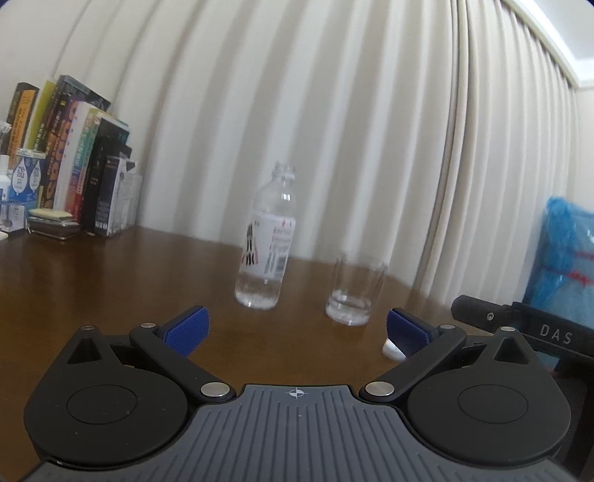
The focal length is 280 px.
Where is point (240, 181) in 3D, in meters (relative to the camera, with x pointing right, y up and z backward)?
(-0.143, 0.169, -0.679)

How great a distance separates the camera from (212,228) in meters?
0.68

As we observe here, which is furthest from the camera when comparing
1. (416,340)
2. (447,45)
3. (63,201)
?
(447,45)

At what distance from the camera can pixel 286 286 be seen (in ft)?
1.50

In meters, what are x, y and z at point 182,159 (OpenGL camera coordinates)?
(-0.286, 0.220, -0.623)

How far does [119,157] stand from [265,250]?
0.36 metres

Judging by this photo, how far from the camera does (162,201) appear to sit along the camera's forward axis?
0.62 metres

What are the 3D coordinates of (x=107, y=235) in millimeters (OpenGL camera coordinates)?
(-351, 25, -426)

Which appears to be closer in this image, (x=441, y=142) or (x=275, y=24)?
(x=275, y=24)

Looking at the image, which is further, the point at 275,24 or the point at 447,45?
the point at 447,45

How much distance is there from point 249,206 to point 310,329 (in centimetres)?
44.3

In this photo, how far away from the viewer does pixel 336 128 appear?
0.71 m

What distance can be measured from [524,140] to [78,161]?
1462 millimetres

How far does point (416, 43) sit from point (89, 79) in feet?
3.33

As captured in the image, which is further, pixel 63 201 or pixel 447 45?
pixel 447 45

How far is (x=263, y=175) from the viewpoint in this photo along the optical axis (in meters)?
0.68

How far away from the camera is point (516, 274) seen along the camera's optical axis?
3.073 ft

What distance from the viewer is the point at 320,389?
63 millimetres

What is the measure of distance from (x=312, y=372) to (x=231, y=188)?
550 millimetres

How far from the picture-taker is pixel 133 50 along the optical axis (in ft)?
1.67

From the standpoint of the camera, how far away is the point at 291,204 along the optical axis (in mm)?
327

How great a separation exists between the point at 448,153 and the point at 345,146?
0.35 metres

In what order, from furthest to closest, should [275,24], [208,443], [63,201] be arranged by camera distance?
1. [275,24]
2. [63,201]
3. [208,443]
